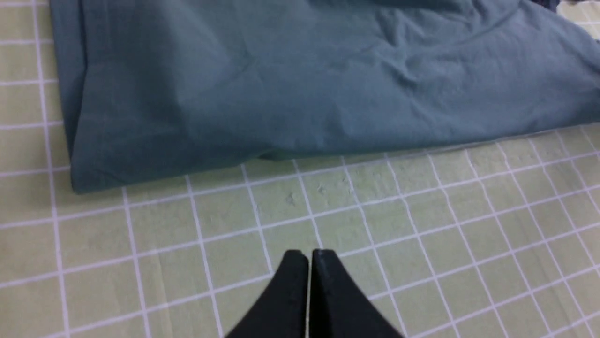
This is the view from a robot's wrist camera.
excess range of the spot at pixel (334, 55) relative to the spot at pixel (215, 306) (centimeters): 9
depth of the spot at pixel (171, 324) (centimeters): 30
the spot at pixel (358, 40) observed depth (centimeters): 43
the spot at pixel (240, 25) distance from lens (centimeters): 40
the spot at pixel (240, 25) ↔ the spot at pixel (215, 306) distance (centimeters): 26
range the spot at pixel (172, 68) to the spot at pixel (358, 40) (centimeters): 19
